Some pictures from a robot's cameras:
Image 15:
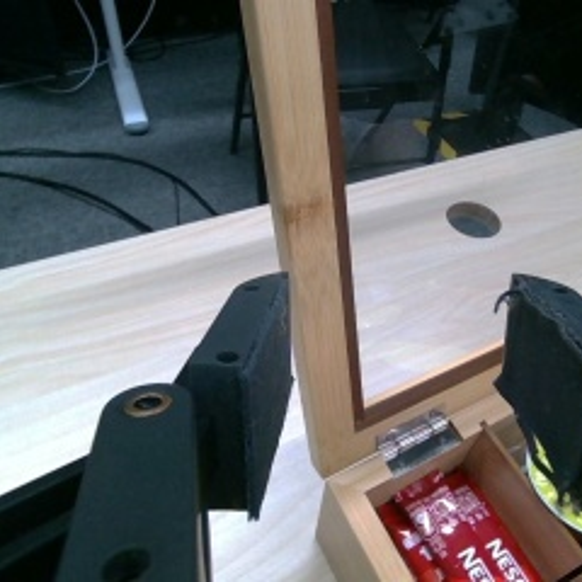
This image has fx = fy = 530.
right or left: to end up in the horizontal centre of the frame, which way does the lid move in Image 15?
left
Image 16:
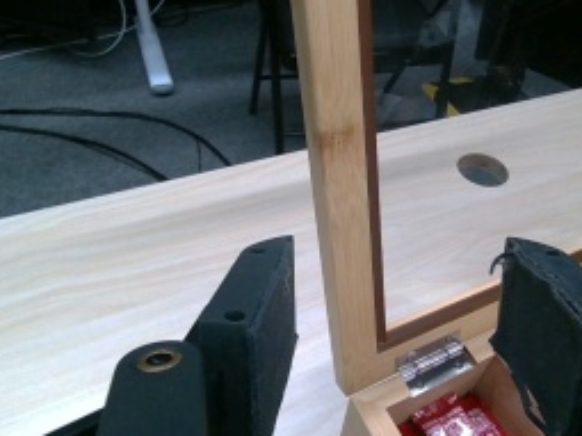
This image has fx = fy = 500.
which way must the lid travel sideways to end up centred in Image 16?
left
